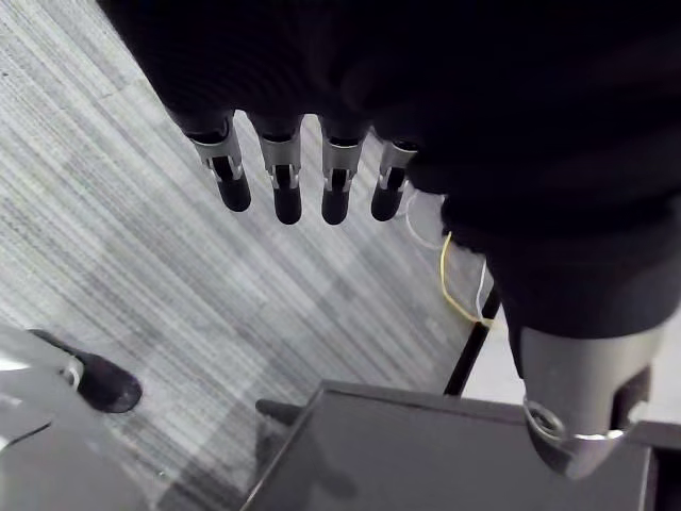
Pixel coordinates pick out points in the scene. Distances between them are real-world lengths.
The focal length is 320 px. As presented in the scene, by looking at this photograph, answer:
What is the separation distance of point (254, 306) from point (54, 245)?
329mm

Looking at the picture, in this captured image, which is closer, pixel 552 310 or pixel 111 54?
pixel 552 310

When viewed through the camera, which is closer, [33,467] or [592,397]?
[592,397]

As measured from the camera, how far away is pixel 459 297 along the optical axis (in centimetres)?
94.5

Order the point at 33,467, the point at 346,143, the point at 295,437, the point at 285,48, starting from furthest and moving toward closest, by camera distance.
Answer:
the point at 295,437
the point at 33,467
the point at 346,143
the point at 285,48

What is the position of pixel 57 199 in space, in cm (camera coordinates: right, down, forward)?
(-46.7, -10.5, 51.3)

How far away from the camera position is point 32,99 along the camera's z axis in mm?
512

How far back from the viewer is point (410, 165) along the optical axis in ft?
0.251

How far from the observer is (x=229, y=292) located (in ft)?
2.055

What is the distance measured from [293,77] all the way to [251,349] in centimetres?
62.3

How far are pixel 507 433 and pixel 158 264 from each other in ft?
1.906

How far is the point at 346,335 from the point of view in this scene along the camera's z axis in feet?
2.428

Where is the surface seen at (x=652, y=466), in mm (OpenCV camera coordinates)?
(156, 104, 160)

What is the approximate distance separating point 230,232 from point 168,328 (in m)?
0.210

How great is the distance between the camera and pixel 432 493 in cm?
24.0

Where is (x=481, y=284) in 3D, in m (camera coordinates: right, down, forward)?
(0.415, 0.062, 1.003)

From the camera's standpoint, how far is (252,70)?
0.233 feet

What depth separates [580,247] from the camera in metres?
0.061

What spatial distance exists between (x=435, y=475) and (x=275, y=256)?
1.725 feet

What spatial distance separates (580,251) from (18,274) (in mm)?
679

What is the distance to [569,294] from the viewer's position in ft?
0.230

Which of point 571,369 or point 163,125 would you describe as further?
point 163,125

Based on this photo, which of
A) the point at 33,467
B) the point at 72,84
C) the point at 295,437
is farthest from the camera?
the point at 72,84
